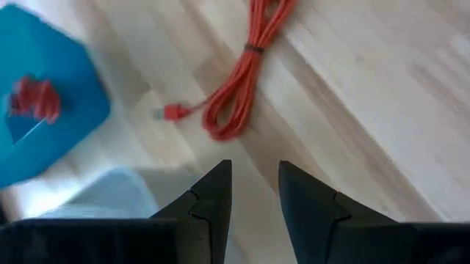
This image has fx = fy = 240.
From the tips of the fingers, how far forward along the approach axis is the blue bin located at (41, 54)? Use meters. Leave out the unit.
0.131
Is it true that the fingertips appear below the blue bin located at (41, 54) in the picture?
yes
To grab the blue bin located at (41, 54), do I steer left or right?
left
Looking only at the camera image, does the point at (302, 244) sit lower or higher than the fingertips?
lower
